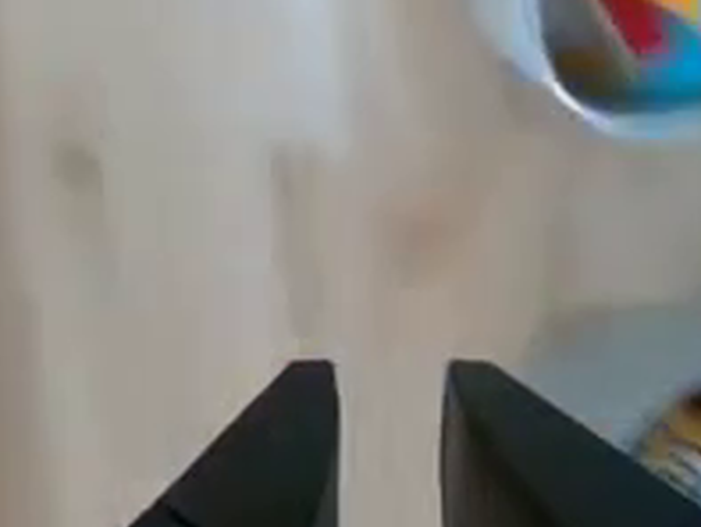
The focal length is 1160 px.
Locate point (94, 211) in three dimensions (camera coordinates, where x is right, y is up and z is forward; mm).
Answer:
(-67, 14, 299)

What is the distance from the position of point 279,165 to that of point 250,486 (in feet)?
0.750

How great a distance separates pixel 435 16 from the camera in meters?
0.301

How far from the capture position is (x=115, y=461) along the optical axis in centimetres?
31.4

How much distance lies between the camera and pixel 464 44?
0.303 metres

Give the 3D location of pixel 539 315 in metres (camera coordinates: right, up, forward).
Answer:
(0.051, -0.014, 0.321)

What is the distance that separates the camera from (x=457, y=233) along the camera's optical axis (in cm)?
31.4

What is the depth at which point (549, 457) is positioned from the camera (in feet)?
0.278

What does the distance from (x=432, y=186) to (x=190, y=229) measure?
0.066 meters

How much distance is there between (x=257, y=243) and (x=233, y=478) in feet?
0.750

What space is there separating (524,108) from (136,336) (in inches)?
4.73

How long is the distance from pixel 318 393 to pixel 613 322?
238 millimetres

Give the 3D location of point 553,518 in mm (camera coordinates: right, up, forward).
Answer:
(13, -16, 75)

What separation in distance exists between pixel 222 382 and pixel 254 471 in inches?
9.24

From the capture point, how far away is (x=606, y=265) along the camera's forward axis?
0.321 metres

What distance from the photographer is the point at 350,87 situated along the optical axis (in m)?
0.301

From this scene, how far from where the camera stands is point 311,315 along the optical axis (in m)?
0.313

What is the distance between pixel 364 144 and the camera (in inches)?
12.01
